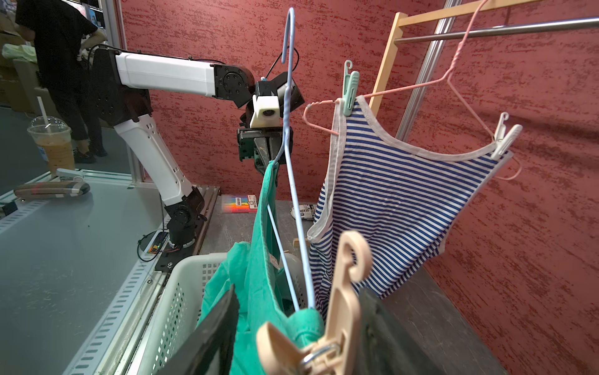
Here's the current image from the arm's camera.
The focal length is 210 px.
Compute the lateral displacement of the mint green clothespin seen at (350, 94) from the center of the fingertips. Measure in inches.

Right by 3.1 inches

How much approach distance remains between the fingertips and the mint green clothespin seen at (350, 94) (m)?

0.271 meters

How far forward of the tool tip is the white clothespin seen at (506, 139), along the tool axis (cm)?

27.5 centimeters

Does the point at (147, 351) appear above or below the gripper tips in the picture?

Below

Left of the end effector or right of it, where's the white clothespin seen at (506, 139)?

Right

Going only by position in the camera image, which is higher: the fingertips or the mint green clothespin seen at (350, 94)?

The mint green clothespin seen at (350, 94)

